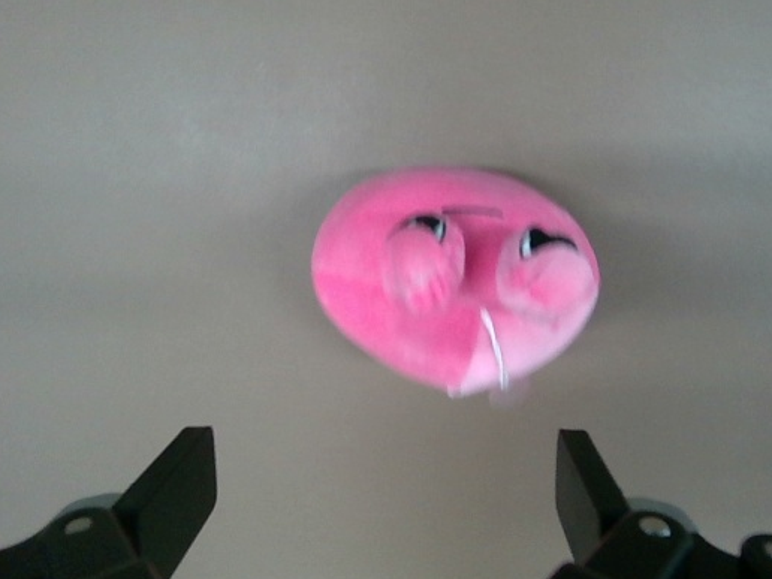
Q1. Determine the axial distance between the fingertips and the pink toy.
A1. 123 millimetres

Q2. Please tell me if, in the camera image, the end effector must shift up or down to be aimed at the pink toy.
A2. up

